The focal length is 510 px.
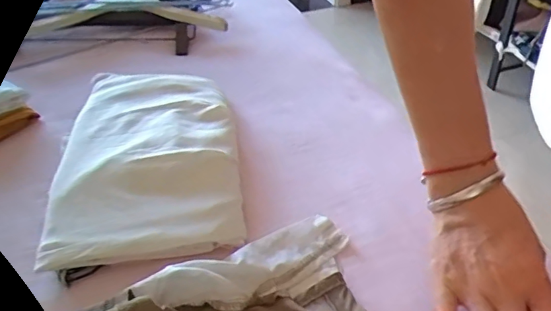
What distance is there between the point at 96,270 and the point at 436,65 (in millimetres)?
314

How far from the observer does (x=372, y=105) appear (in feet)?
2.06

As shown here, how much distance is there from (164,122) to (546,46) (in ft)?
3.40

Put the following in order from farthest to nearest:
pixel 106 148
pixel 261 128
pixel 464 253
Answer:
pixel 261 128 → pixel 106 148 → pixel 464 253

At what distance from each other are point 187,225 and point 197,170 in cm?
6.4

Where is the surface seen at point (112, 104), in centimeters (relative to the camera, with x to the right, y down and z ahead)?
(-18.2, -5.7, 57.2)

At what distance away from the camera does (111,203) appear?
0.44 m

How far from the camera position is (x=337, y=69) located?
2.292ft

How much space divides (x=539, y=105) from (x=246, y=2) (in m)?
0.75

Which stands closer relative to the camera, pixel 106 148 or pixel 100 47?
pixel 106 148

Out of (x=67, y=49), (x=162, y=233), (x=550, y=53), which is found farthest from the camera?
(x=550, y=53)

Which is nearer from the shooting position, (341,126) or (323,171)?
(323,171)

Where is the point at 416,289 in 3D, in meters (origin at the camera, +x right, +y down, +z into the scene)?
(0.113, 0.107, 0.408)

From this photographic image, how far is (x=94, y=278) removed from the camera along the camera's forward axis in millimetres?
427

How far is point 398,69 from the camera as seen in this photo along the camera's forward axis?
0.37 m

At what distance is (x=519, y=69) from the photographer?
1374mm

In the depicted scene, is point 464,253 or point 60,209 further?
point 60,209

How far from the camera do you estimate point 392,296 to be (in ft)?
1.32

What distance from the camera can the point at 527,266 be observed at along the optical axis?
0.35 m

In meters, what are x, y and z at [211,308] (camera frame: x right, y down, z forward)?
(-0.049, 0.116, 0.389)

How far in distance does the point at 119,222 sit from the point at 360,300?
8.16 inches

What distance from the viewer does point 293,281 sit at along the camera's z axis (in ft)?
1.35

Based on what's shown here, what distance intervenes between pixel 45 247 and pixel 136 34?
16.62 inches
